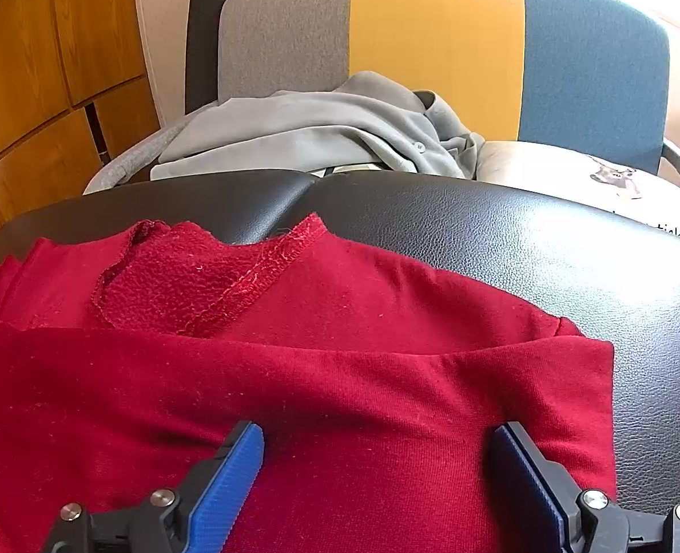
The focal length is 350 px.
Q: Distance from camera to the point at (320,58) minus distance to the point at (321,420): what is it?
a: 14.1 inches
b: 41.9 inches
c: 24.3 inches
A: c
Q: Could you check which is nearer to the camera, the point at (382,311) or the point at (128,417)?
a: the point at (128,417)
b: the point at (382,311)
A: a
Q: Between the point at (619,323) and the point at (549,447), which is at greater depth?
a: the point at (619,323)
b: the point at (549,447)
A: a
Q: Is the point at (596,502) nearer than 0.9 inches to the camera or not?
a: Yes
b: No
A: b
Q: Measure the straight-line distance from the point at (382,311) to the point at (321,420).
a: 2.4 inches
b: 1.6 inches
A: a
